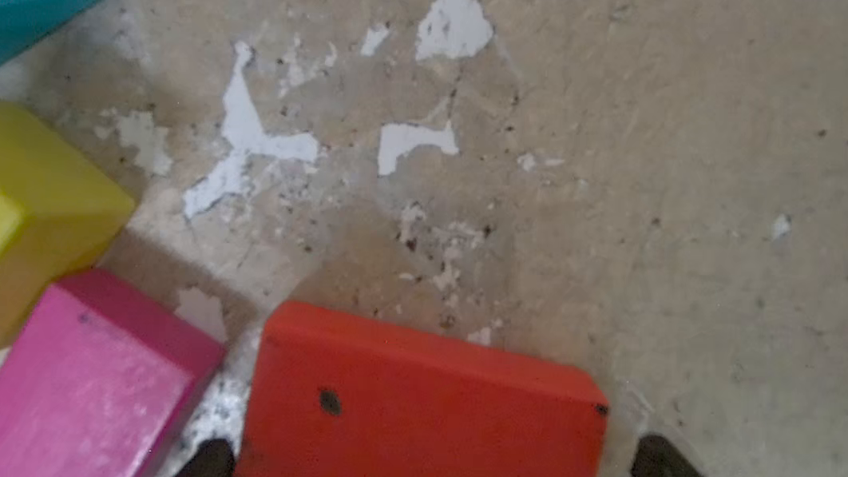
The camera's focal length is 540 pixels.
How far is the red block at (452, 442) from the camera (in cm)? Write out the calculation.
Actual size ≈ 5.8 cm
Edges: (250, 397), (596, 475)
Size in pixels = sqrt((596 - 250)^2 + (475 - 397)^2) = 355 px
Depth = focal length * actual size / size in pixels = 540 * 5.8 / 355 = 8.8 cm
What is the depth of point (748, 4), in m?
0.108
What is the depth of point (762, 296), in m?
0.108
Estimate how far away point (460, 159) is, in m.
0.106
